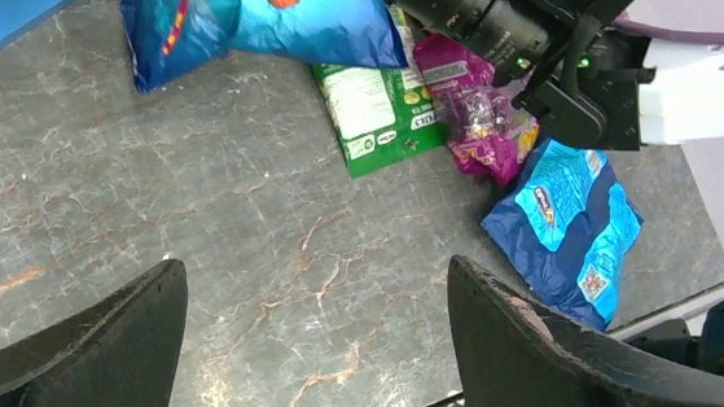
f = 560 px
If the purple candy bag at x=494, y=131 must leave the photo by the nearest side, which way does it travel, left or right? -> right
Imagine arms parked at each side of the frame. Which arm, right or left, would need to stretch more to reach the purple candy bag at x=494, y=131? -> left
